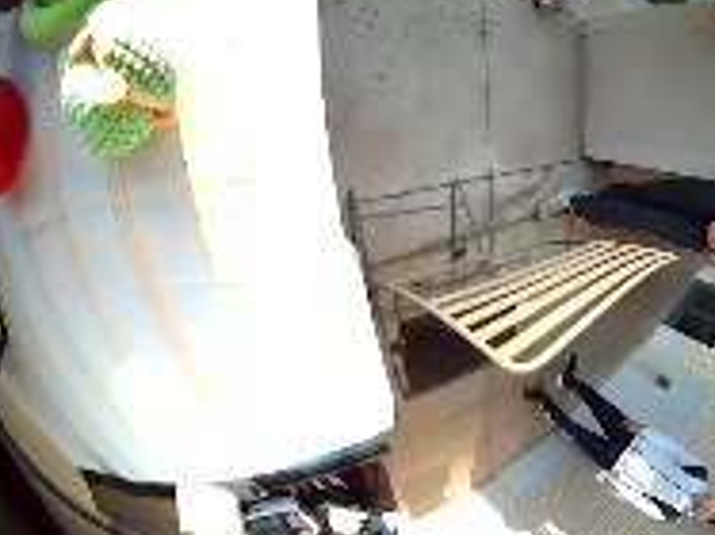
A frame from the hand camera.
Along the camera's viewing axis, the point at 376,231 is 106.8 cm out.
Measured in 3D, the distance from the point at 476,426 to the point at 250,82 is 226.6 cm.
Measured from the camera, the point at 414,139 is 95.4 cm away.
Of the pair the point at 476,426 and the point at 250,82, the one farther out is the point at 476,426.
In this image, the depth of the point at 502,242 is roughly 123.1 cm.
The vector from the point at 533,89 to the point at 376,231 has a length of 93.9 cm.
